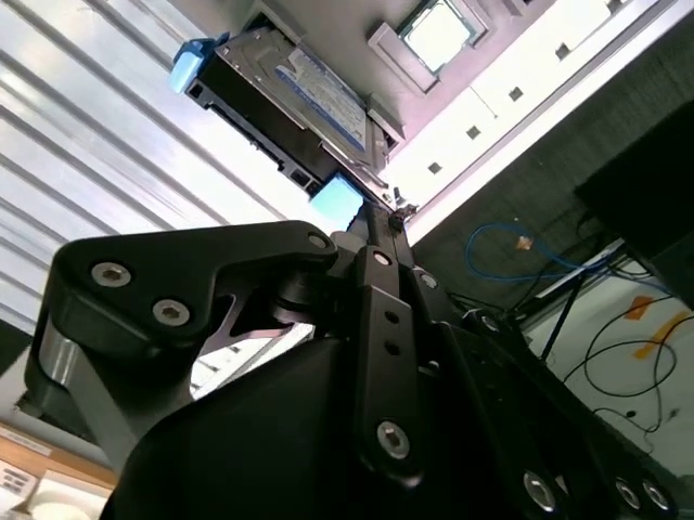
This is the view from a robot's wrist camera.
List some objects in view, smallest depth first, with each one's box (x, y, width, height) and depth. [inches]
- black box: [577, 102, 117, 206], 40.8 in
- black cable: [539, 272, 48, 91], 45.9 in
- black cable: [574, 210, 22, 29], 49.4 in
- blue cable: [465, 223, 142, 59], 51.7 in

